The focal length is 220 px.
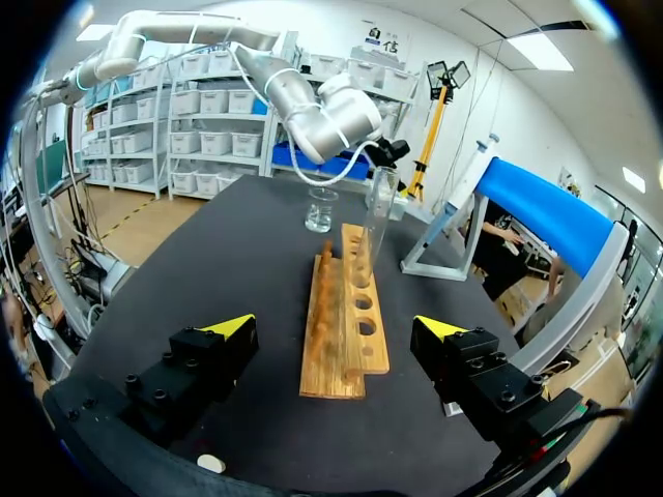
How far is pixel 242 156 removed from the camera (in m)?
1.819

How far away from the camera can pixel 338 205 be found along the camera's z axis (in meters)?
0.640

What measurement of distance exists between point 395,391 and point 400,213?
0.511 meters

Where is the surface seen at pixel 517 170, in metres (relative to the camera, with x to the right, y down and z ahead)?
(0.256, -0.102, 0.217)

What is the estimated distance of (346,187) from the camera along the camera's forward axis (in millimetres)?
2236

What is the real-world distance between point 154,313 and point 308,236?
1.091 ft

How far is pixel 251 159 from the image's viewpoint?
5.899ft

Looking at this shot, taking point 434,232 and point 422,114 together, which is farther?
point 422,114

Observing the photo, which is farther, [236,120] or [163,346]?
[236,120]

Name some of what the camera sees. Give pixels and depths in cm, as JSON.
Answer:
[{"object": "rack", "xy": [347, 321], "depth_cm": 18.6}]

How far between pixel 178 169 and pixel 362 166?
79.12 inches

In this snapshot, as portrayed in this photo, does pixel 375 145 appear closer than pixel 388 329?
No

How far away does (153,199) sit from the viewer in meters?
1.884

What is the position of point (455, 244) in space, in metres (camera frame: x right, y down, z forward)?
(1.400, 0.030, 2.300)

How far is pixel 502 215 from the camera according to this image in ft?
4.369

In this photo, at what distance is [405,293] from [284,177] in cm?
200.9

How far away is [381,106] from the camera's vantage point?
57.77 inches

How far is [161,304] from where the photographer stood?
0.736 ft
